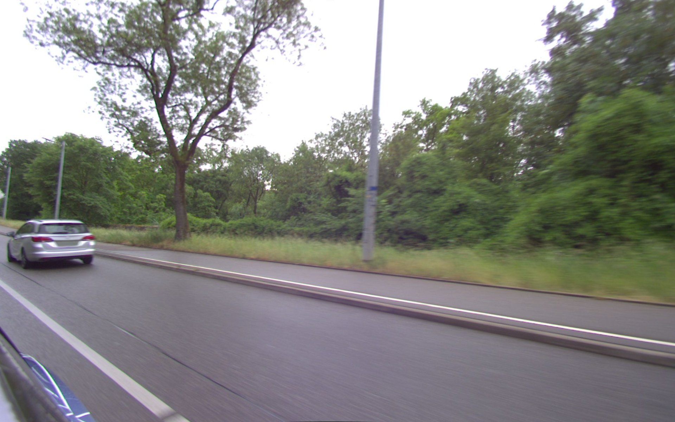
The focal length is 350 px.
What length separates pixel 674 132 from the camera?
8.21 meters

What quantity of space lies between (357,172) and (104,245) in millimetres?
16372

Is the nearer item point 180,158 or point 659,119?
point 659,119

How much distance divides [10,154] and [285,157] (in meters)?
52.5

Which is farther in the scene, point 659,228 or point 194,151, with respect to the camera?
point 194,151

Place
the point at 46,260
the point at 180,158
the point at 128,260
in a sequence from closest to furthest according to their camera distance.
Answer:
1. the point at 46,260
2. the point at 128,260
3. the point at 180,158

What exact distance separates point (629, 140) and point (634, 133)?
290 millimetres

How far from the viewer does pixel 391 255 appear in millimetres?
9859

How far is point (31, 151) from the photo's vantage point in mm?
62264

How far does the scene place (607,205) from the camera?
8638mm

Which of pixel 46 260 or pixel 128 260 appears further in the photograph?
pixel 128 260

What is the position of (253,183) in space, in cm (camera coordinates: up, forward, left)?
(445, 6065, 1366)

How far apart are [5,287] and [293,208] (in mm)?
26748

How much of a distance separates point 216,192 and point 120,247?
41684 mm

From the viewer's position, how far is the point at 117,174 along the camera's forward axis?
131 feet

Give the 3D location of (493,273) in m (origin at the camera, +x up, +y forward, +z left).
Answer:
(-1.40, 7.88, -3.62)

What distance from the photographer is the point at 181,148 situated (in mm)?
18190

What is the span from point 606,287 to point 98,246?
496 inches

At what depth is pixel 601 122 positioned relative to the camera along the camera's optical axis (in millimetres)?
8979

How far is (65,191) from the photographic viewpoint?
121 feet

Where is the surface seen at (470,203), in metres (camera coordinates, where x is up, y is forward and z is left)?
(0.22, 12.76, -5.02)

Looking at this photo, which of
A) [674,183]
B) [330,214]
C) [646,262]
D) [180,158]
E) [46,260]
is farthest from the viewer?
[330,214]

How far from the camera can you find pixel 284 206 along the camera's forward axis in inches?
1378
